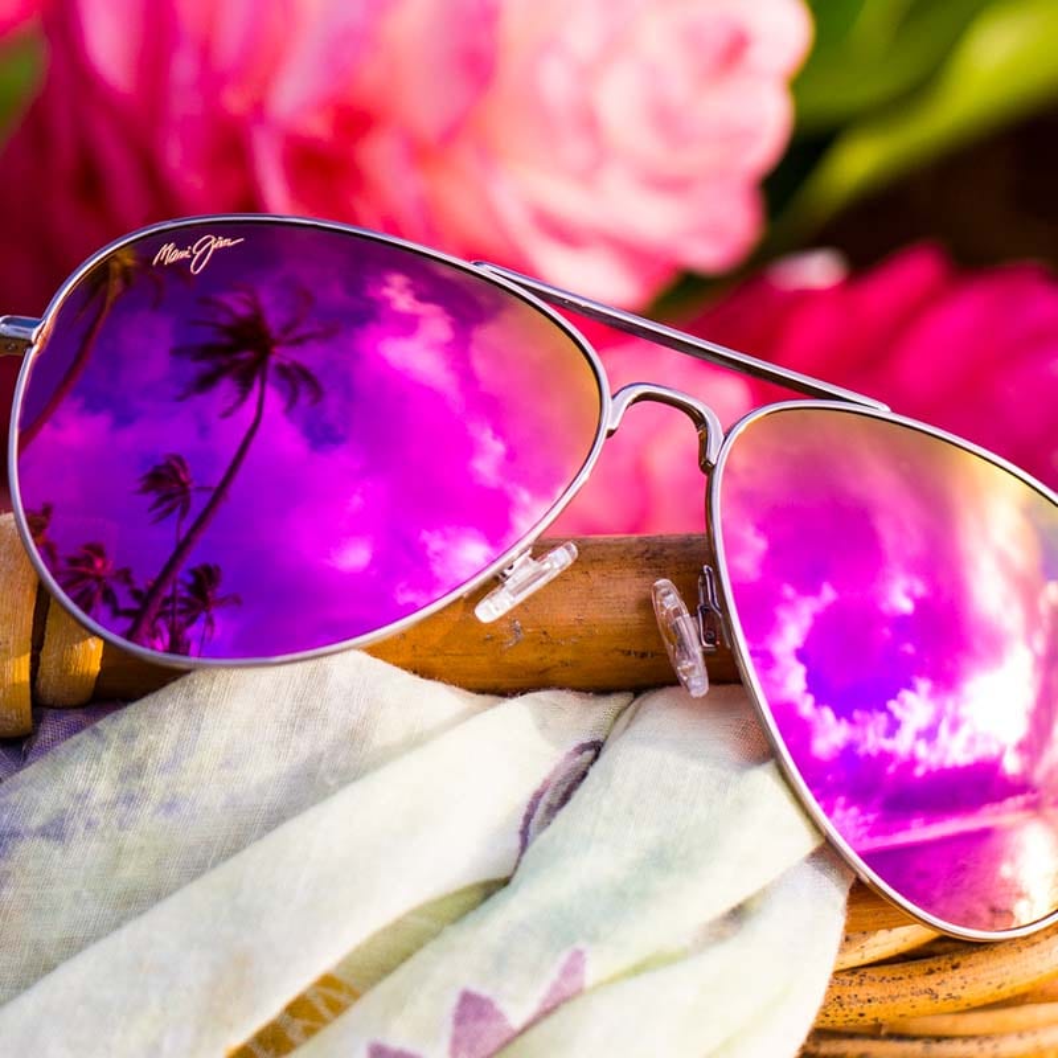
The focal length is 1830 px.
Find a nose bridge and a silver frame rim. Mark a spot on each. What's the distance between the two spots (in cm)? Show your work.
Nose bridge: at (683, 405), depth: about 19.7 cm
Silver frame rim: at (378, 631), depth: about 17.7 cm
Gap in the image plane: about 3.9 cm
Depth gap = 19.7 - 17.7 = 2.0 cm
Total distance = sqrt(gap in the image plane^2 + depth gap^2) = sqrt(3.9^2 + 2.0^2) = 4.4 cm
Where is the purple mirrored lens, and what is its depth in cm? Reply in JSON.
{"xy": [291, 434], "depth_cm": 18.1}
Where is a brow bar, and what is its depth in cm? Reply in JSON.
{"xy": [680, 340], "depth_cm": 20.5}
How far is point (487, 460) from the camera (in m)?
0.184
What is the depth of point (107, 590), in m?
0.175
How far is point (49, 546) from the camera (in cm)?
17.8
